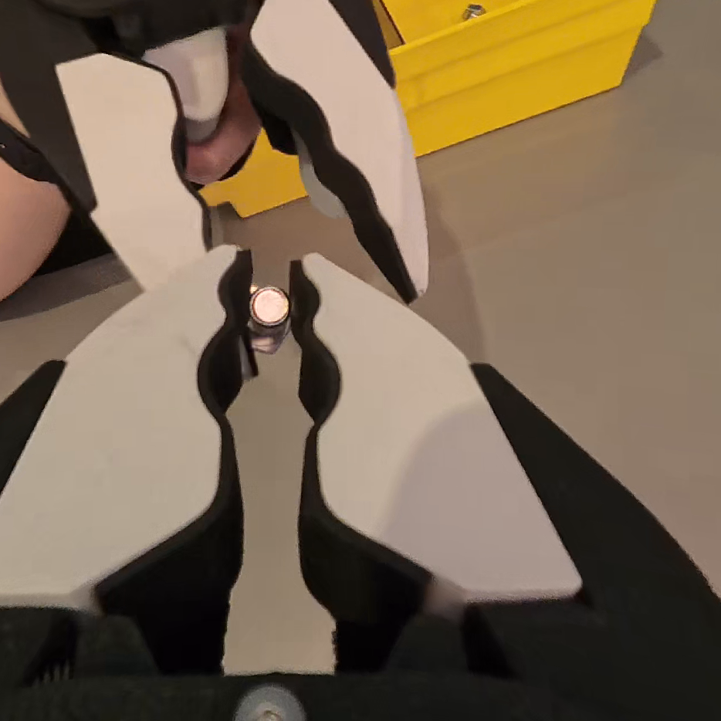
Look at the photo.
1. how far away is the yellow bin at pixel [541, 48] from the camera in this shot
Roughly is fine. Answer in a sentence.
The yellow bin at pixel [541, 48] sits 35 cm from the camera.
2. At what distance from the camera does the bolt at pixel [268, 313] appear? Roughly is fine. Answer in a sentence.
The bolt at pixel [268, 313] has a depth from the camera of 13 cm.
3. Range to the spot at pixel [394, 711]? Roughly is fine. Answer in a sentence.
The image puts the spot at pixel [394, 711] at a depth of 6 cm.
